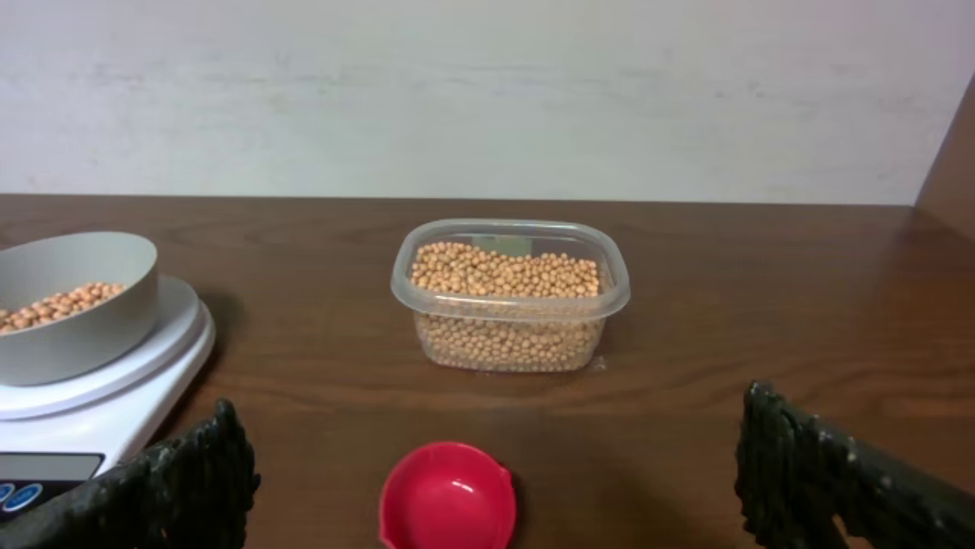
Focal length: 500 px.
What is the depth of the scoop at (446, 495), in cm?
24.4
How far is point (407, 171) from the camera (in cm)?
60.7
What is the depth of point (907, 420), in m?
0.323
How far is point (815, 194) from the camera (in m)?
0.627
